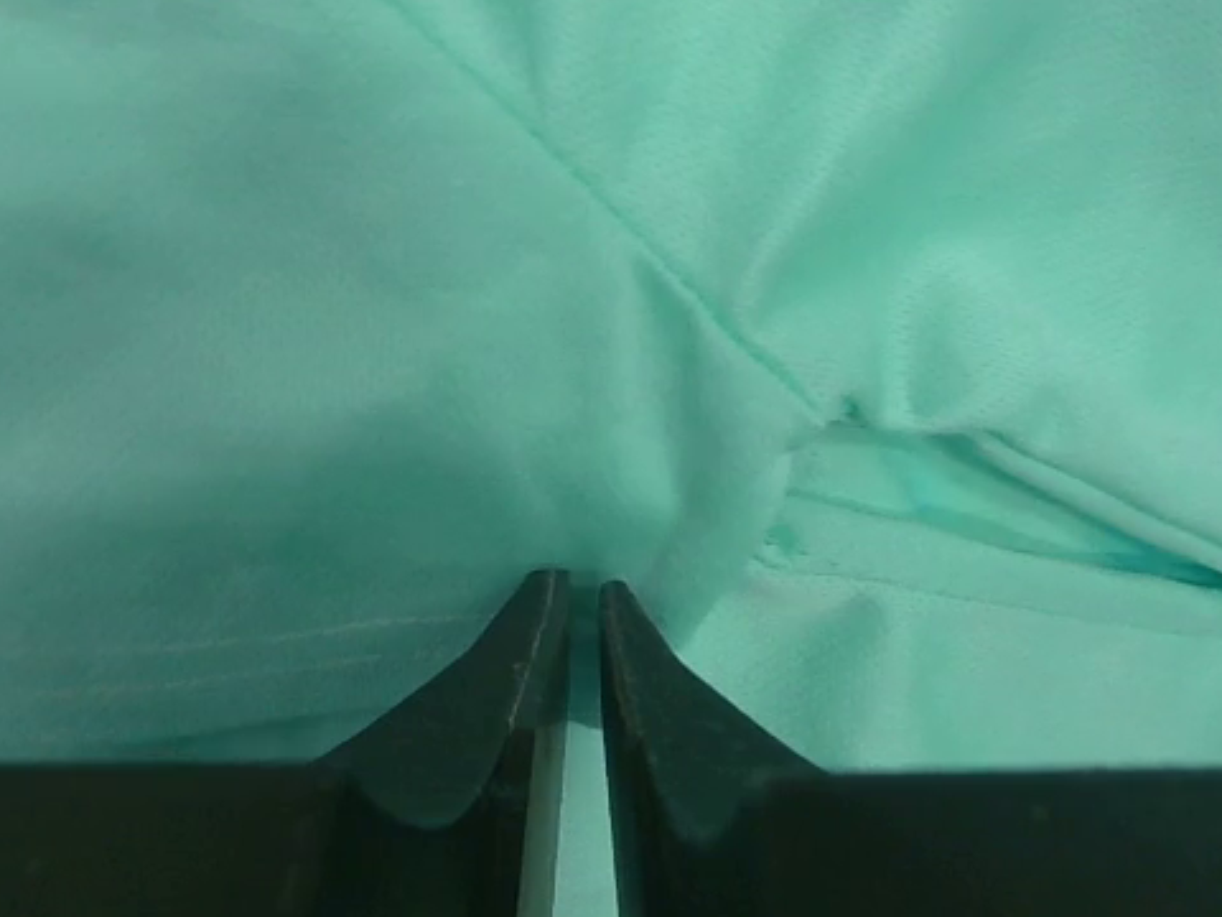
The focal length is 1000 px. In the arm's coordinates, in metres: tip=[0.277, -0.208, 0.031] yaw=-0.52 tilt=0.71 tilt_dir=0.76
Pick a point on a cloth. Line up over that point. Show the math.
Cloth: pixel (874, 261)
Spot straight below the gripper: (571, 594)
Error right in the picture ≈ 0.046 m
Error up in the picture ≈ 0.050 m
Picture right, in the arm's axes = (cos(yaw), sin(yaw)) = (cos(-0.52), sin(-0.52)) = (0.868, -0.497)
Picture up, in the arm's axes = (-sin(yaw), cos(yaw)) = (0.497, 0.868)
Move = error right · picture right + error up · picture up = 0.046 · (0.868, -0.497) + 0.050 · (0.497, 0.868) = (0.065, 0.021) m
New position = tip + move = (0.277, -0.208) + (0.065, 0.021) = (0.342, -0.187) m
Distance to move = √(0.065² + 0.021²) = 0.068 m
Lined up before the move (within 0.02 m)? 0.068 ≥ 0.02, so no
